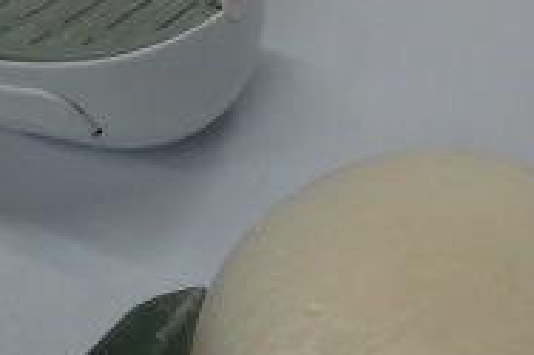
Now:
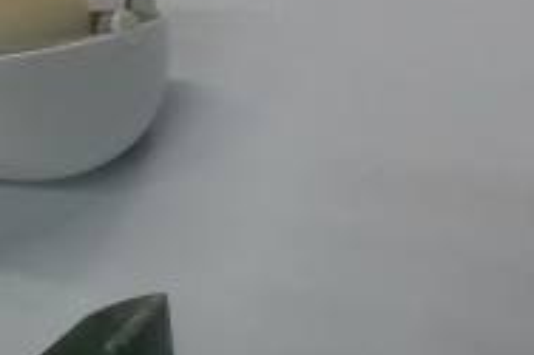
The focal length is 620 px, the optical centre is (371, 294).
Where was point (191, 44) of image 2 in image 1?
[273, 12]
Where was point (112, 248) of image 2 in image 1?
[189, 226]
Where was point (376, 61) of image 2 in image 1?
[473, 54]
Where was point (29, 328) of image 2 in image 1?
[101, 302]
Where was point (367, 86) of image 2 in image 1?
[464, 82]
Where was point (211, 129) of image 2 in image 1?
[296, 109]
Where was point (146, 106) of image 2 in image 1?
[236, 80]
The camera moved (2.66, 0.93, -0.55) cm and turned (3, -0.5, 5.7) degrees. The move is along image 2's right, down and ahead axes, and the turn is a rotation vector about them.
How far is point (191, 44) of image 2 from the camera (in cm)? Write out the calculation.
Same point in image 1: (273, 12)
Lens distortion: small
Corrected for the turn = (273, 12) rotated by (-3, 0.5, -5.7) degrees = (255, 61)
Shift in x = 255 − 191 = 64 px
Pixels from centre = 255 − 371 = -116 px
Depth = (focal length × move right − pixels from centre × move ahead) / shift = (620 × 2.66 − (-116) × (-0.55)) / 64 = (1649.2 − 63.8) / 64 = 1585.4 / 64 = 24.8 cm
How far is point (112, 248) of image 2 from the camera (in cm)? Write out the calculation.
Same point in image 1: (189, 226)
Lens distortion: small
Corrected for the turn = (189, 226) rotated by (-3, 0.5, -5.7) degrees = (191, 277)
Shift in x = 191 − 112 = 79 px
Pixels from centre = 191 − 371 = -180 px
Depth = (focal length × move right − pixels from centre × move ahead) / shift = (620 × 2.66 − (-180) × (-0.55)) / 79 = (1649.2 − 99) / 79 = 1550.2 / 79 = 19.6 cm
